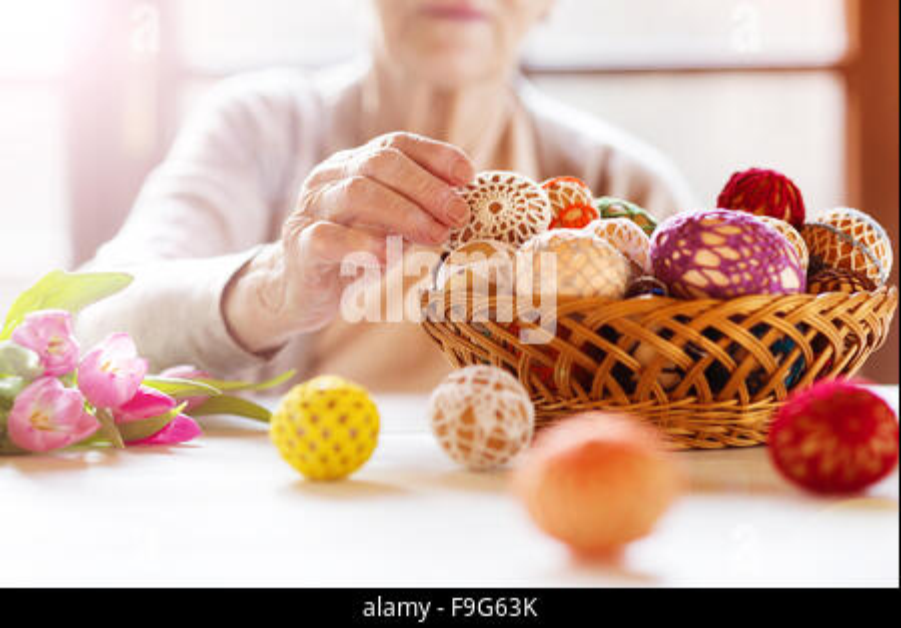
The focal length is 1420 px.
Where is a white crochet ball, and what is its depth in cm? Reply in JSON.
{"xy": [571, 267], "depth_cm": 65.8}
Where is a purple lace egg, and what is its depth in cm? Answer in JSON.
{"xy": [725, 257], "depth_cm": 66.1}
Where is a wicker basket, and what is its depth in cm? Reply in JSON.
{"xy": [671, 357], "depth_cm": 65.1}
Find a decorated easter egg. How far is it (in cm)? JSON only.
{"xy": [597, 483], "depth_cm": 54.4}
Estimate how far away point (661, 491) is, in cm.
55.0
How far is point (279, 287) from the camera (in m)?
0.903
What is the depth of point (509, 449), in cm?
64.6
